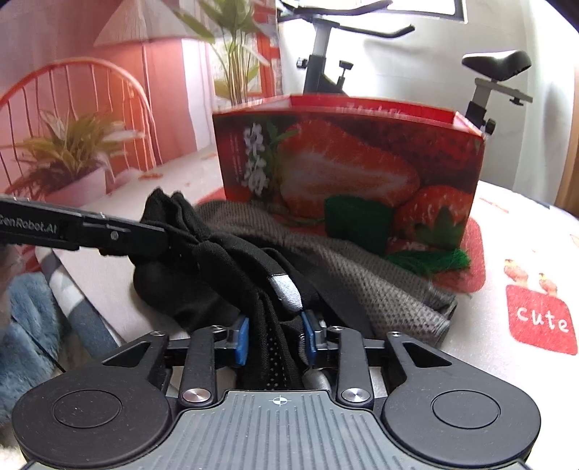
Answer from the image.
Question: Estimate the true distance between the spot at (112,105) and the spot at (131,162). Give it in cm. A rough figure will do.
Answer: 14 centimetres.

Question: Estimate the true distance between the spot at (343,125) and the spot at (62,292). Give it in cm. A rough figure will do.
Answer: 36 centimetres.

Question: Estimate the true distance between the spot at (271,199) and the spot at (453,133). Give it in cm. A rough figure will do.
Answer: 22 centimetres.

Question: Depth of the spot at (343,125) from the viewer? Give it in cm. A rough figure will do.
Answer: 23 centimetres.

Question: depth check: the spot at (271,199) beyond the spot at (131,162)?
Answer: Nope.

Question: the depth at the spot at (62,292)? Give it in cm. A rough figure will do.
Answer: 24 centimetres.

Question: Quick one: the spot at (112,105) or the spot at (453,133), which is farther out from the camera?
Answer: The spot at (112,105).

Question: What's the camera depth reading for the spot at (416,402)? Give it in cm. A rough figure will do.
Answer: 5 centimetres.

